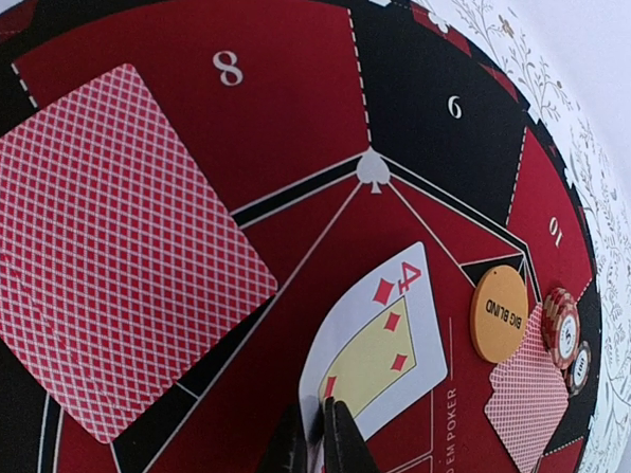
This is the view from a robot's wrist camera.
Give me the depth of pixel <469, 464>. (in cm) 15cm
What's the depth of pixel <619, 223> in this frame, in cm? 29cm
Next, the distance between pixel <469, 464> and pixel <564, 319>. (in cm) 10cm
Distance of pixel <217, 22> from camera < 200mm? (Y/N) Y
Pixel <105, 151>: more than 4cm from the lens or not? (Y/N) Y
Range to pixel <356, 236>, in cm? 13cm
